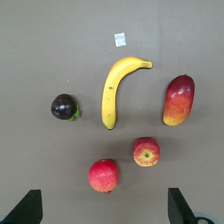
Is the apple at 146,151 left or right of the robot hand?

right

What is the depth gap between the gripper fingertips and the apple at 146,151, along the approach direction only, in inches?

12.9

